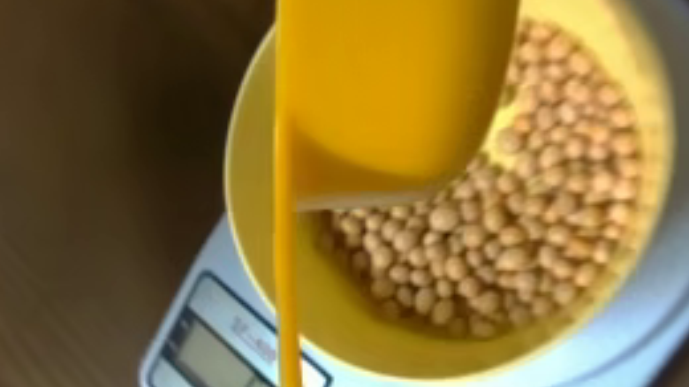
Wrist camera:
farther object (the point at x=268, y=290 | the point at x=202, y=139) ... the point at x=202, y=139
the point at x=401, y=83 or the point at x=367, y=306 nearer camera ... the point at x=401, y=83
the point at x=671, y=295 distance to camera ... 23.8 cm
distance from camera to the point at x=666, y=295 ... 23.8 cm
the point at x=465, y=250 depth from viewpoint ... 25.0 cm
